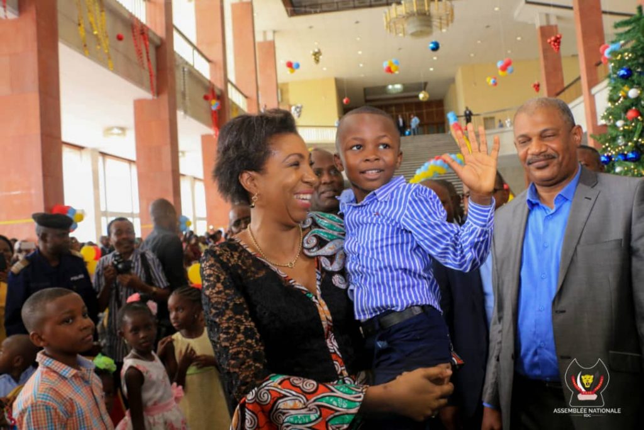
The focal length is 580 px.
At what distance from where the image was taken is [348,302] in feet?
5.68

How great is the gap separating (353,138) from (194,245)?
7.10 metres

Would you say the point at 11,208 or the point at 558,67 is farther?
the point at 558,67

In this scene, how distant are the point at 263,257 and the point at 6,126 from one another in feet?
21.1

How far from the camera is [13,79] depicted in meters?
6.92

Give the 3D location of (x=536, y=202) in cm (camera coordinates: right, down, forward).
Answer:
(89, -5, 243)

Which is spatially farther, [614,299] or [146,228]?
[146,228]

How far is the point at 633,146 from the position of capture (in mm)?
6473

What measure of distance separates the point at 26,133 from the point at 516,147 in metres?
6.29

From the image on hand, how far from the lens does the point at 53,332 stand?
261 centimetres

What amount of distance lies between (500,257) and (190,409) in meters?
2.03

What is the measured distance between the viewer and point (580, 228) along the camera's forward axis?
86.2 inches

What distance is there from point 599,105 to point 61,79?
12024mm

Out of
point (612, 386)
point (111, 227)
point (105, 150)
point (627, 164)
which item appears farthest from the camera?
point (105, 150)

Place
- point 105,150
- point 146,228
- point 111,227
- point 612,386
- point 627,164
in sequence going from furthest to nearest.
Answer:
point 105,150 → point 146,228 → point 627,164 → point 111,227 → point 612,386

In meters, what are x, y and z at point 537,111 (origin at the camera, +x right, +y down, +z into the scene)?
(0.88, -0.42, 2.39)

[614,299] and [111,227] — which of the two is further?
[111,227]

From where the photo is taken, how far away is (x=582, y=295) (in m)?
2.13

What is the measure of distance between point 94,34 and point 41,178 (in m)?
3.32

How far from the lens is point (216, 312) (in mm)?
1539

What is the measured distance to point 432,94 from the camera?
108 ft

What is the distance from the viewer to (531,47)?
2547 cm

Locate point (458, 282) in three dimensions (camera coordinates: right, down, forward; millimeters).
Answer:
(603, 300, 2570)
